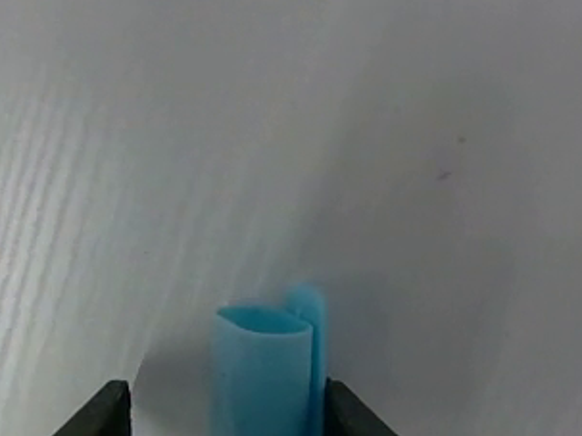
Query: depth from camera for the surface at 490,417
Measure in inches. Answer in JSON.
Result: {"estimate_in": 5.9}
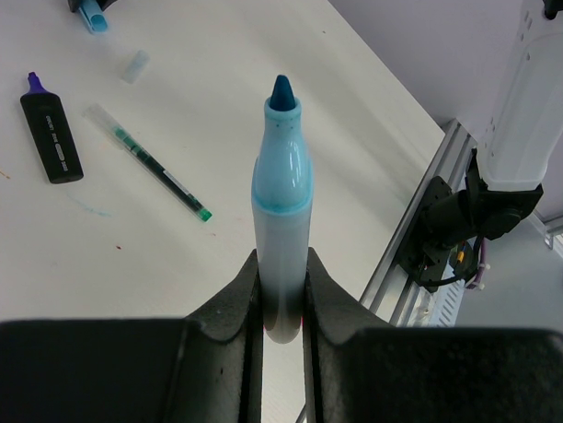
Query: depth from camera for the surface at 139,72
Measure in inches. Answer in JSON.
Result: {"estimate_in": 14.3}
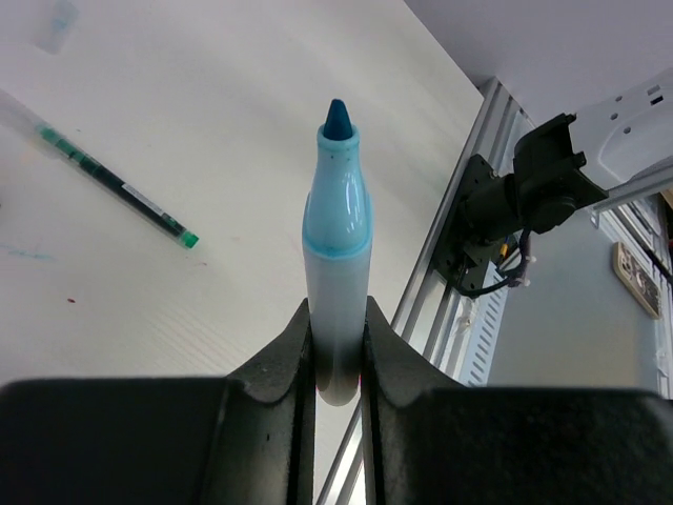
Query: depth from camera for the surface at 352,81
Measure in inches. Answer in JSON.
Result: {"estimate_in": 17.7}
